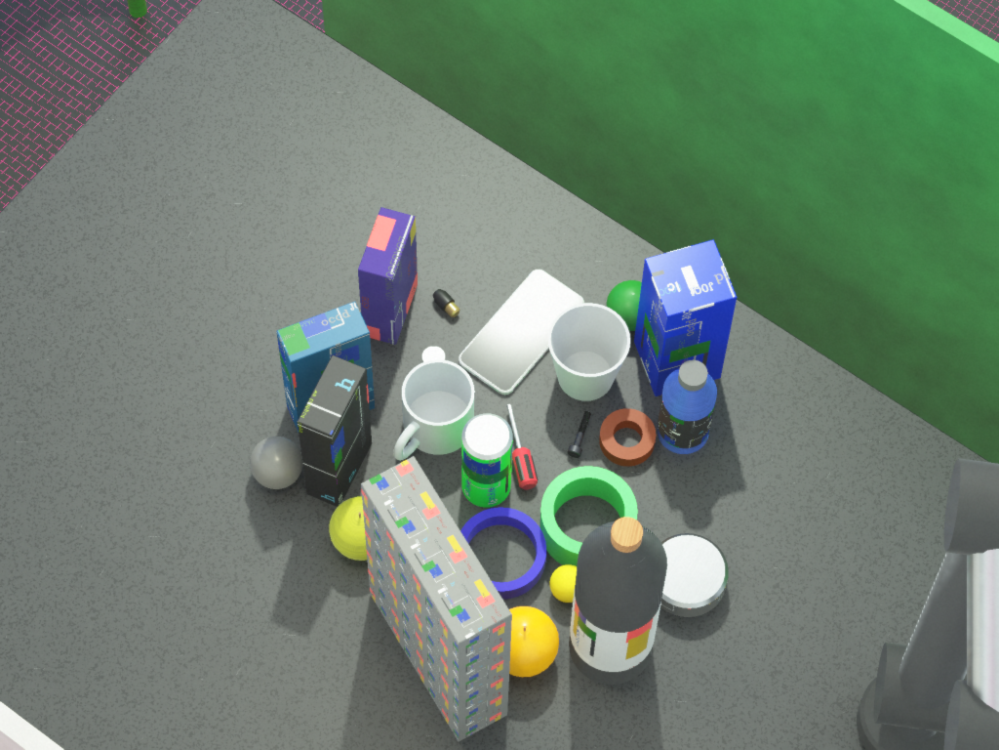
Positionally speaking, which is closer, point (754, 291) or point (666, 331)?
point (666, 331)

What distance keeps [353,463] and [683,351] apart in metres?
0.373

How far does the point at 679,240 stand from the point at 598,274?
38.8 centimetres

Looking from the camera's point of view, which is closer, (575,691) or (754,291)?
(575,691)

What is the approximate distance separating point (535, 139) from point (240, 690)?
942mm

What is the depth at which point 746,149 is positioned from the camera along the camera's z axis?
120.76 inches

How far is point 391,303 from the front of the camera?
2850 millimetres

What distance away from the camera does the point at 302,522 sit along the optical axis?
9.334 ft

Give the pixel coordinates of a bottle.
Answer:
[687,408]

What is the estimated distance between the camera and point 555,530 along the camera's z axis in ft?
9.163

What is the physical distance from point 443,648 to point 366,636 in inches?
9.63

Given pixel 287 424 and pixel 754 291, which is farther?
pixel 754 291

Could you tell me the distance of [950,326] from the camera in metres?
3.082

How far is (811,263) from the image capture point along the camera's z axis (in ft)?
10.421

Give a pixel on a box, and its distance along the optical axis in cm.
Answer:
(335,431), 269.2 cm

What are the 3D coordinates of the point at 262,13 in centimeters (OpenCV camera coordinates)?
(-28.0, -42.8, 312.9)

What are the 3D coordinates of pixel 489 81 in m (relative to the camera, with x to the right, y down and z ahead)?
(-0.013, -0.371, 3.344)

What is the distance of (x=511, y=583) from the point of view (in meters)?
2.792

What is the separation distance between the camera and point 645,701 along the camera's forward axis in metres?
2.762
